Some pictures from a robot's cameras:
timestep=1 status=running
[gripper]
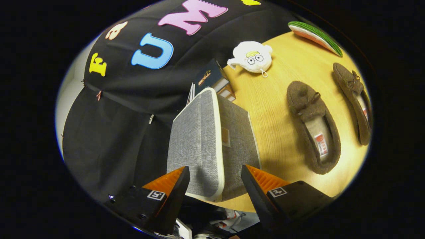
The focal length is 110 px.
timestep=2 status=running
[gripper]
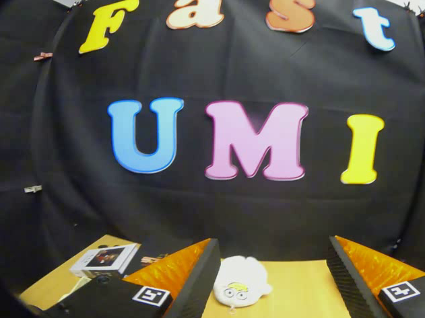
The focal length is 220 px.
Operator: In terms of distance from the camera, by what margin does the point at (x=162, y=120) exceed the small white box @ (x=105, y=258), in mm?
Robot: ~215 millimetres
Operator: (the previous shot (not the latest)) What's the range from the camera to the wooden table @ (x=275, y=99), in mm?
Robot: ~295 millimetres
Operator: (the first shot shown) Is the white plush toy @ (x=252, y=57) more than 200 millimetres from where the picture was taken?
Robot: yes
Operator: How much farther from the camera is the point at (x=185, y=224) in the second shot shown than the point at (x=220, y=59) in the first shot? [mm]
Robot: 244 millimetres
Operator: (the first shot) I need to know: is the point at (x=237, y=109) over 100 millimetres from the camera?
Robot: yes
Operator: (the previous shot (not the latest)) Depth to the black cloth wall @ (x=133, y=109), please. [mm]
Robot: ~865 millimetres
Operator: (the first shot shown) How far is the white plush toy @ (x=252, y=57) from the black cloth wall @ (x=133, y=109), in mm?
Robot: ~1126 millimetres
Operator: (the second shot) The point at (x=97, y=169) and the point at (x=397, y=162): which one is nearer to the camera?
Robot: the point at (x=397, y=162)
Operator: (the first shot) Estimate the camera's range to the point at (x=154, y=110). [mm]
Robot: ~967 millimetres
